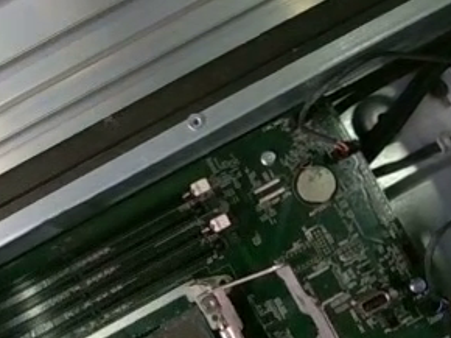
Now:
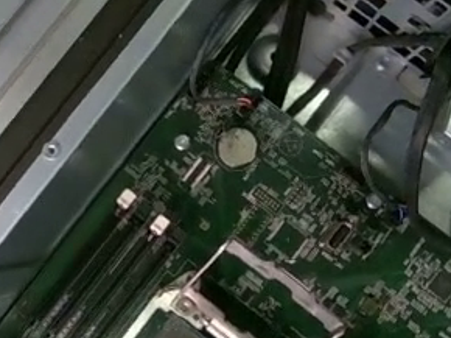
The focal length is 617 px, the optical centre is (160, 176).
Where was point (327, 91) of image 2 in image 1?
[414, 168]
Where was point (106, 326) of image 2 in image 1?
[131, 291]
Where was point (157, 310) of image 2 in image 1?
[183, 297]
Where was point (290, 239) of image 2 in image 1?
[327, 285]
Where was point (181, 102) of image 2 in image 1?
[282, 121]
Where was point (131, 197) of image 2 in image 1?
[205, 187]
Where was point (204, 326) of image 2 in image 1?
[219, 329]
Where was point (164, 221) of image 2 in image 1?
[225, 221]
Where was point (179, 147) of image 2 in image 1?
[263, 161]
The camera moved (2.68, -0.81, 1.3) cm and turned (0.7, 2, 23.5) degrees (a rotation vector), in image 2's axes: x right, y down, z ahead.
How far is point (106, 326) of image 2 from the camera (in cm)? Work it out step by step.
Same point in image 1: (131, 291)
Lens distortion: small
With the camera's turn undone = (131, 291) rotated by (-0.7, -2, -23.5) degrees = (160, 305)
Parallax in x = 160 − 106 = 54 px
Pixels from centre = 160 − 160 = 0 px
Depth = (focal length × move right − pixels from centre × move ahead) / parallax = (617 × 2.68 − 0 × 1.3) / 54 = (1653.56 − 0) / 54 = 1653.56 / 54 = 30.6 cm
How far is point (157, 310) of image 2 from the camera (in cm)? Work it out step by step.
Same point in image 1: (183, 297)
Lens distortion: small
With the camera's turn undone = (183, 297) rotated by (-0.7, -2, -23.5) degrees = (210, 290)
Parallax in x = 210 − 157 = 53 px
Pixels from centre = 210 − 160 = 50 px
Depth = (focal length × move right − pixels from centre × move ahead) / parallax = (617 × 2.68 − 50 × 1.3) / 53 = (1653.56 − 65) / 53 = 1588.56 / 53 = 30.0 cm
